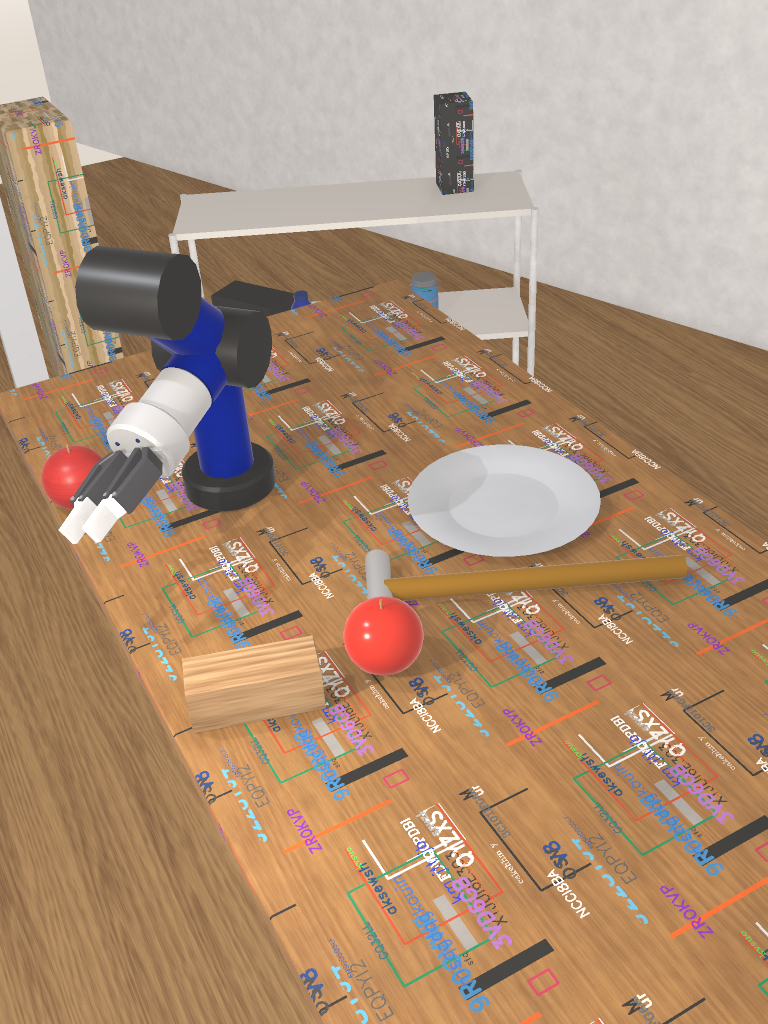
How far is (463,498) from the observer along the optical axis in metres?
1.309

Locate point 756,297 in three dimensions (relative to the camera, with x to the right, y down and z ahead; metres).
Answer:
(1.153, -0.664, 3.389)

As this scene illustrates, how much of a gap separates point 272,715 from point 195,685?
0.081m

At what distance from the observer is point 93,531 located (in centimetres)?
105.8

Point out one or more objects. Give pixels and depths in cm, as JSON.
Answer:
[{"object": "plate", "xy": [504, 500], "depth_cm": 130.1}]

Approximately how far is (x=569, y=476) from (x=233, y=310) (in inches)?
17.47

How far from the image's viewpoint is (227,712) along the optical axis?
1028mm

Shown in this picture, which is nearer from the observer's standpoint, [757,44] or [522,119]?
[757,44]

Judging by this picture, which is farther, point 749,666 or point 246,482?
point 246,482

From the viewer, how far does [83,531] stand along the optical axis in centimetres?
109.5

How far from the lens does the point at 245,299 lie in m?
2.464

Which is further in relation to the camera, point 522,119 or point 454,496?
point 522,119

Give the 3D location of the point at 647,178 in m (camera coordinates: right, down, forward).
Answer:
(0.830, -1.051, 3.451)

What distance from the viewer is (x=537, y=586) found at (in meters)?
1.159

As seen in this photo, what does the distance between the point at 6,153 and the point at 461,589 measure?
189.5 centimetres

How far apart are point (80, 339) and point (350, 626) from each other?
1.949m

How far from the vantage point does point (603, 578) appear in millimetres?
1158

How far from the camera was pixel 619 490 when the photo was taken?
4.300ft
